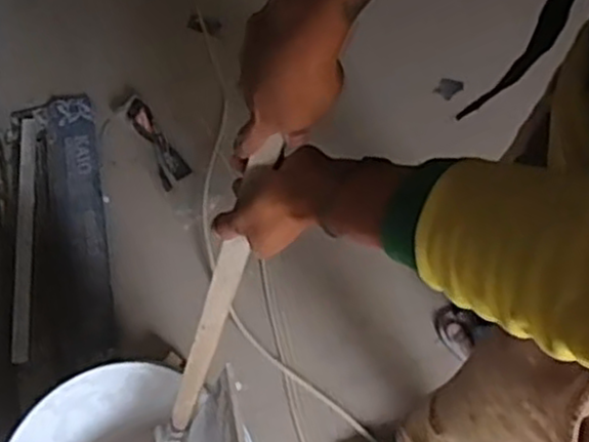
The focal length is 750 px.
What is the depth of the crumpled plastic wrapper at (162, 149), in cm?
146.8
